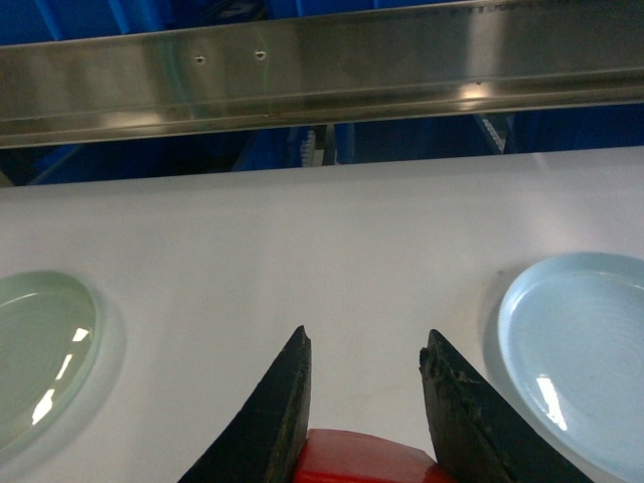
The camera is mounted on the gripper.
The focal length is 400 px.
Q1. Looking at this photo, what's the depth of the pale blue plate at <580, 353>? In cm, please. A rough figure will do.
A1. ~31 cm

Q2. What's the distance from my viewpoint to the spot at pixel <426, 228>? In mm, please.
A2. ~416 mm

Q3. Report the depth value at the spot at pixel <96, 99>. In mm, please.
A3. ~384 mm

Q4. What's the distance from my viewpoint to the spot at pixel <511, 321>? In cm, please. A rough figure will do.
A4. ~33 cm

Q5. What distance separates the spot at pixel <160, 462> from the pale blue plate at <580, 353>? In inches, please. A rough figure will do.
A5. ~13 in

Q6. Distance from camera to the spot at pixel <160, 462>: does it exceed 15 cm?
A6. Yes

